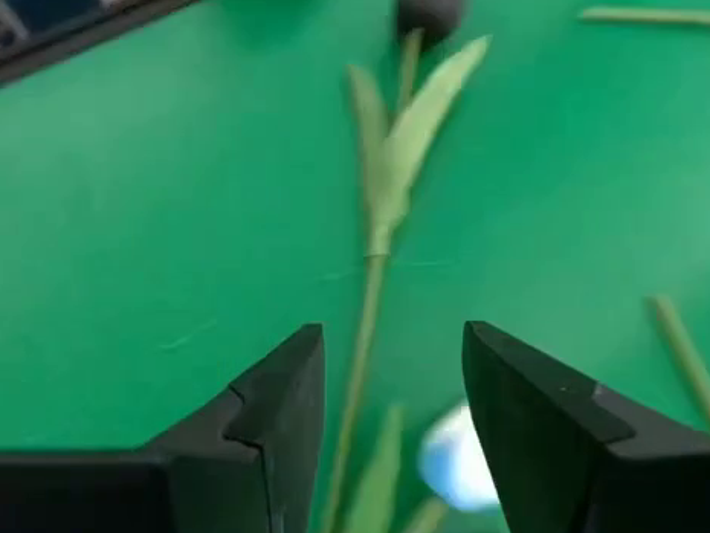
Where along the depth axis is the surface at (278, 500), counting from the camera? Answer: Looks like 6.7 centimetres.
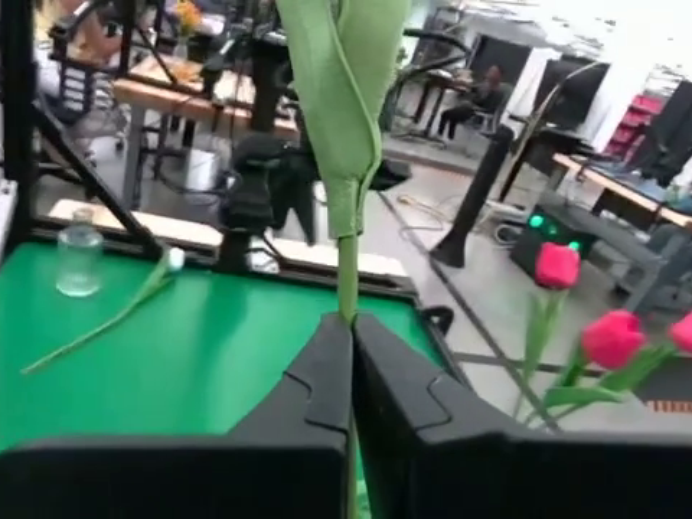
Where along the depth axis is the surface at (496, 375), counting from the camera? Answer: Looks like 244.9 centimetres.
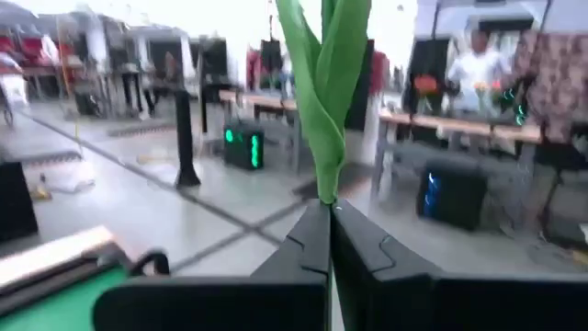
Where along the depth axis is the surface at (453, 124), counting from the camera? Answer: Looks like 248.6 centimetres.
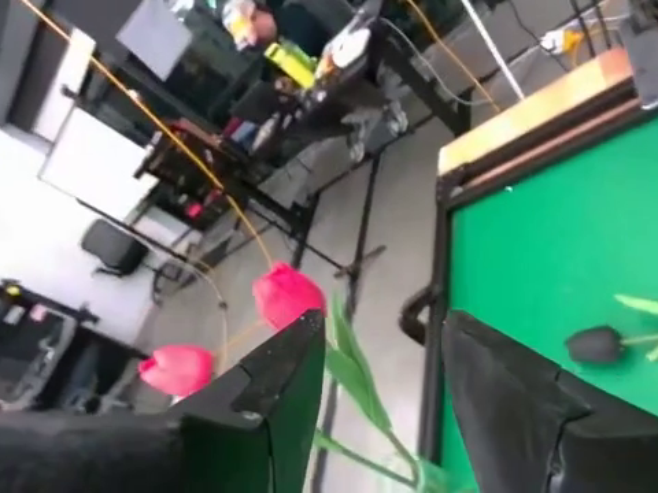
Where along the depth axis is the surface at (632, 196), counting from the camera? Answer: Looks like 47.9 centimetres.
